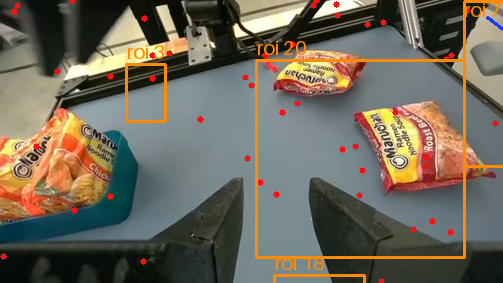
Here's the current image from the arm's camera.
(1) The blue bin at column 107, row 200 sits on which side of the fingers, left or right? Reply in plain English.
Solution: I'm going with left.
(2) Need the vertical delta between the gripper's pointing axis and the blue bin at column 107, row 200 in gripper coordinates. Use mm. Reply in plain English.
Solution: A correction of 115 millimetres down.
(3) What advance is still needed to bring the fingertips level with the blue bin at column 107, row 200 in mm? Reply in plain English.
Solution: 169 millimetres forward.
